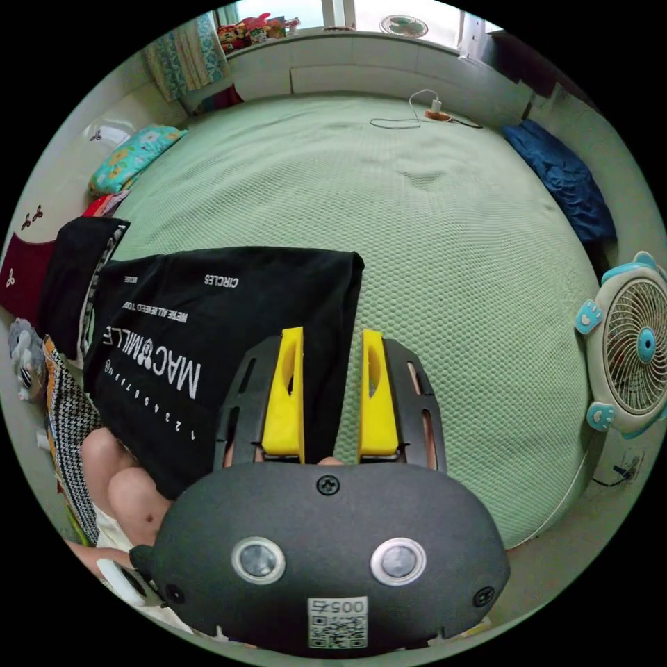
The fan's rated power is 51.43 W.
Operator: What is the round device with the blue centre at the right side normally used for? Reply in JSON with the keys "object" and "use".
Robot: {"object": "fan", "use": "blowing air to keep people cool"}
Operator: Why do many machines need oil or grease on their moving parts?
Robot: Oil or grease reduces friction and wear between parts that rub together.
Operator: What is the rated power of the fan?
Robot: 51.43 W
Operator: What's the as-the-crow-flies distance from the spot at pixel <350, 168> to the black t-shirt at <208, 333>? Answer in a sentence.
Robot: Between the spot at pixel <350, 168> and the black t-shirt at <208, 333>, the distance is 35.5 centimeters.
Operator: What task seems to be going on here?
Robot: Someone seems to be handling or folding black clothing on a bed with a gripper.
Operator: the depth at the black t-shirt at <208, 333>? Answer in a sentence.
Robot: Measured from the camera, the black t-shirt at <208, 333> is 20.3 centimeters away.
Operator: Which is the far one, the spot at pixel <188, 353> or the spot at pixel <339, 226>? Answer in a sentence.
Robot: For the spot at pixel <188, 353> versus the spot at pixel <339, 226>, the deeper object is the spot at pixel <339, 226>.
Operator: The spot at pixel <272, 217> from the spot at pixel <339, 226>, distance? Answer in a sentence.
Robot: Measured point to point, the spot at pixel <272, 217> and the spot at pixel <339, 226> are 10.3 centimeters apart.
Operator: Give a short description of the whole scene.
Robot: A bed with a pale green textured cover fills most of the view, with black clothing that has white lettering laid out on it. A dark gripper with yellow jaws is in the foreground and a person's bare legs show at the lower left. Around the bed are a fan, a folded dark blue item, a patterned pillow and a window.
